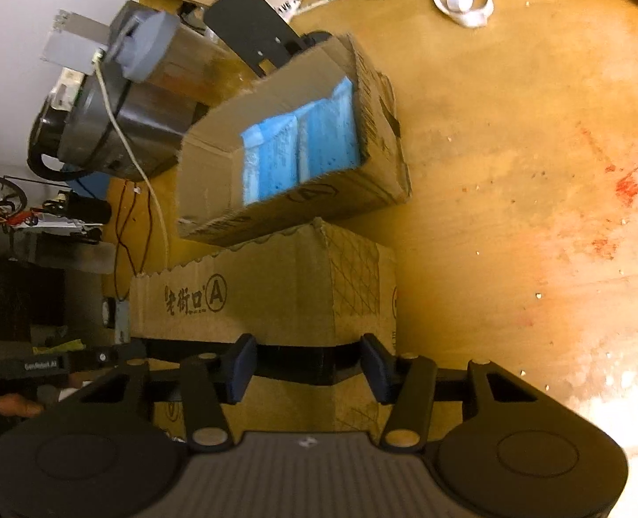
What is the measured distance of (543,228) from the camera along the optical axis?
0.19 m

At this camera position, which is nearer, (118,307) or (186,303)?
(186,303)

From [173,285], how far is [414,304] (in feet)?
0.58

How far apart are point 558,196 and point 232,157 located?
0.36 meters

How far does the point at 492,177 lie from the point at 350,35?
15.7cm

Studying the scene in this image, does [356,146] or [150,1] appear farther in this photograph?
[150,1]

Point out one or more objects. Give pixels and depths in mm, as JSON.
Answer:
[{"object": "closed box", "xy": [272, 300], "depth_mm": 144}, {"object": "open box", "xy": [298, 154], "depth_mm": 310}, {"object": "grey kettle", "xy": [125, 125], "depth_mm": 352}]

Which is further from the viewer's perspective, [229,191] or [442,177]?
[229,191]

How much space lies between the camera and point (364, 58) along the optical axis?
0.23 m

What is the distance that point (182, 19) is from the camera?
0.50m

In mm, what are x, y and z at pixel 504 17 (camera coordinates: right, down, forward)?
(180, -229, 210)

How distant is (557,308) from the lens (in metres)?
0.18

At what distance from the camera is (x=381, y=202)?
0.25m

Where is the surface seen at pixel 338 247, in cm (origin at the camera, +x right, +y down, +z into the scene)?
(0.8, -0.5, 13.9)

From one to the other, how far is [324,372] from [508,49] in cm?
29.9

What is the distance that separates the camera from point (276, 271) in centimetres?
14.5

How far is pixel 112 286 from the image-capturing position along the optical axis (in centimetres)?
63.1

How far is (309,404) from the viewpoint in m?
0.13
